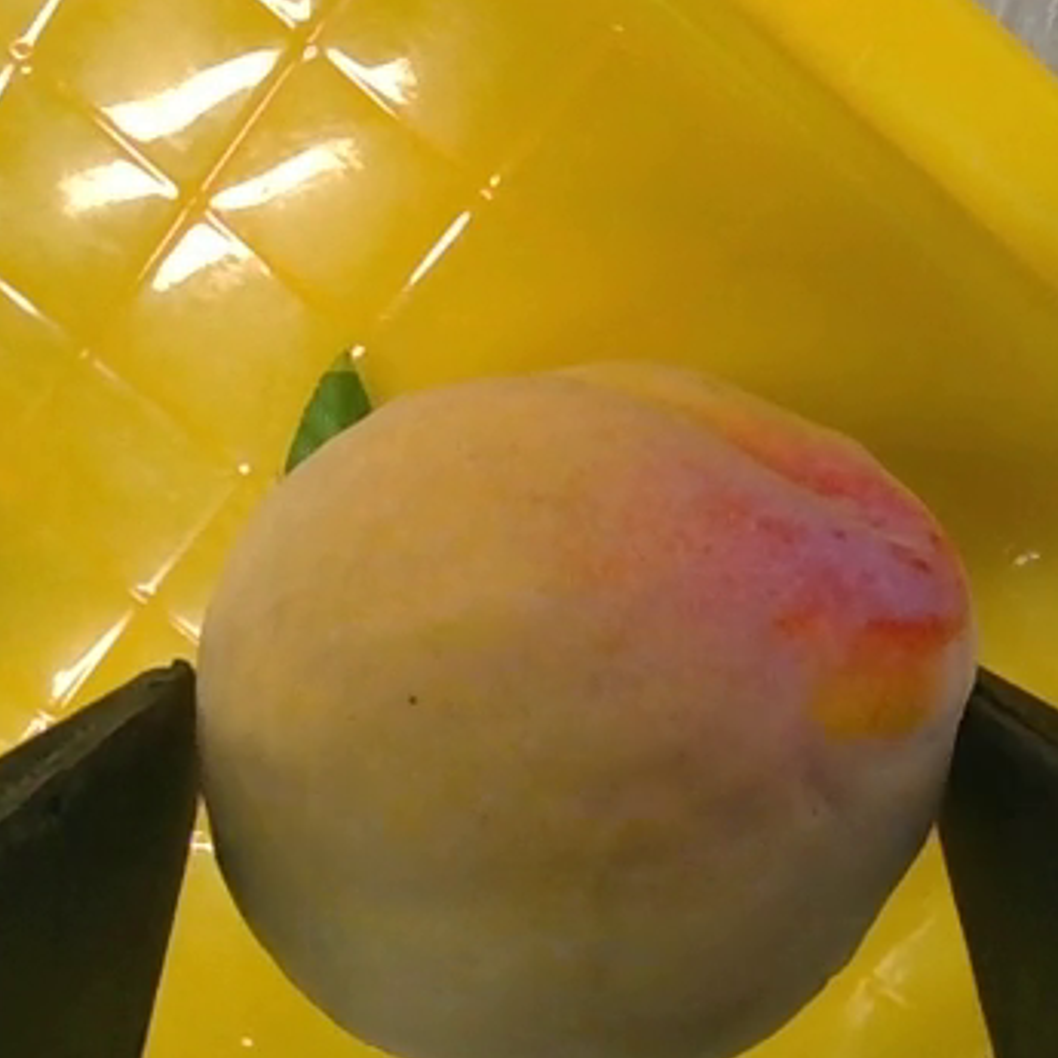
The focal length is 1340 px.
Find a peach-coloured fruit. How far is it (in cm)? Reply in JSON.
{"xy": [587, 667], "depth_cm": 11.0}
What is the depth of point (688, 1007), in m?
0.117
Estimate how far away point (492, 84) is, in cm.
16.4
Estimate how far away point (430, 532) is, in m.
0.116
